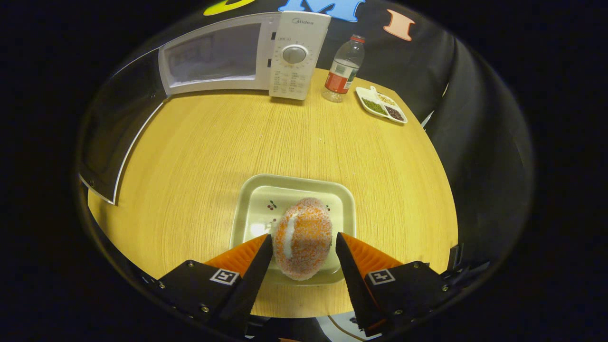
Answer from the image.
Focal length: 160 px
[request] Estimate how far the pale square plate at 256,209 lies from the sugar-coated orange bun at 303,232 in the physical scene.
[reply] I get 85 millimetres.
[request] Is the pale square plate at 256,209 farther from the camera than the sugar-coated orange bun at 303,232? (Y/N)
[reply] Y.
[request] For this image, determine the depth of point 349,281.
[reply] That's 82 millimetres.
[request] How far is point 360,146 from where the picture was taken?
[reply] The depth is 273 millimetres.
[request] In the actual world, point 254,244 is how far from point 337,95?
[reply] About 370 millimetres, straight-line.
[request] Is the camera closer to point 254,244 than to point 352,77? (Y/N)
[reply] Y.
[request] Which is farther from the spot the photo was taken from, point 337,95 or point 194,248?
[reply] Point 337,95 is the more distant one.
